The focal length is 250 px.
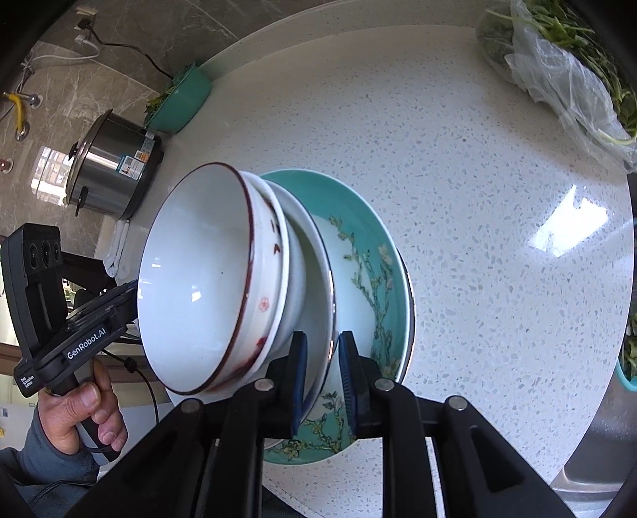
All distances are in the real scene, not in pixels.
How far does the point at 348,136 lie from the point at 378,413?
0.685ft

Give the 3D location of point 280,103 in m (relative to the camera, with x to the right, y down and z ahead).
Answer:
(-0.050, -0.220, 0.254)

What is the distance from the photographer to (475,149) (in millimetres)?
134

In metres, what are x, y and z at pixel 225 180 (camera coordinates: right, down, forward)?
(-0.047, -0.048, 0.111)

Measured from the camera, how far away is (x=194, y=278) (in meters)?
0.149

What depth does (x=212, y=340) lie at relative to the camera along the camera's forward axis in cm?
14.2

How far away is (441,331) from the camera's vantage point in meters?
0.135

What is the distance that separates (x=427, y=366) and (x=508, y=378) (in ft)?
0.183

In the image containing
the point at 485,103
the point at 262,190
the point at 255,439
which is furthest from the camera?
the point at 485,103

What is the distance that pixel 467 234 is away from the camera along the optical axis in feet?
0.439

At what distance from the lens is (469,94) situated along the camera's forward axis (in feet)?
0.451

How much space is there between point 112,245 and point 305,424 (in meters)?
0.669

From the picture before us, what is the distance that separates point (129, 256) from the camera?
444 millimetres

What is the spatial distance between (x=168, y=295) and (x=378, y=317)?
0.132 meters

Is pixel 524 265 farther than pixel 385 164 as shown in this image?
No

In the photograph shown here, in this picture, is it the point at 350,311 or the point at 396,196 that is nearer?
the point at 350,311

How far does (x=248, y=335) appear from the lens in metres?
0.085

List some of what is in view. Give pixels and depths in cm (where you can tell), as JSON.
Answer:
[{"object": "teal plate", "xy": [370, 254], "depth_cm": 13.2}, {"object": "steel rice cooker", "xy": [111, 175]}, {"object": "top bowl", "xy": [198, 279], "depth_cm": 15.0}]
